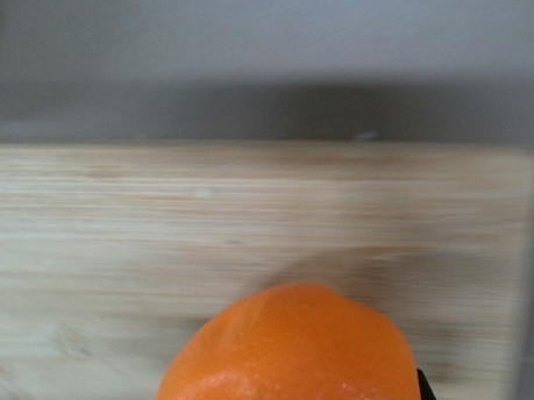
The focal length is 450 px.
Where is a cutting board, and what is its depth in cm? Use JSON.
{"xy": [97, 252], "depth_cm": 16.7}
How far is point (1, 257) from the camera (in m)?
0.170
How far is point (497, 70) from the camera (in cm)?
15.1
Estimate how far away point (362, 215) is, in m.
0.156
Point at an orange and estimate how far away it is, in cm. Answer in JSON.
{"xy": [291, 394], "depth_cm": 10.3}
